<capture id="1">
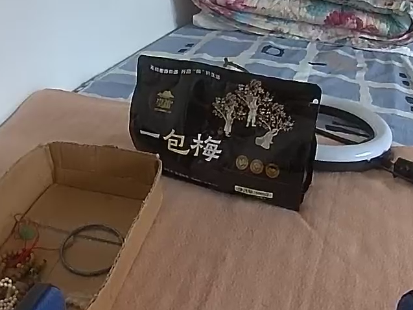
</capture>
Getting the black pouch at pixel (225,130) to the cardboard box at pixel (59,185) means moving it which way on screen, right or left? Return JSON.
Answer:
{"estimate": "left"}
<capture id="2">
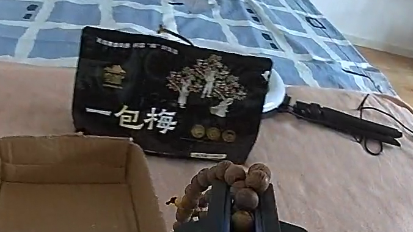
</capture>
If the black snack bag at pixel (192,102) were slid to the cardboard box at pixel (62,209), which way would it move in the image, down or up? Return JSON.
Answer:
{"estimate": "down"}
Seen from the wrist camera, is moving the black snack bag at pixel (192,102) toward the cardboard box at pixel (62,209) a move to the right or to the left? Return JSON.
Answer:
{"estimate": "left"}
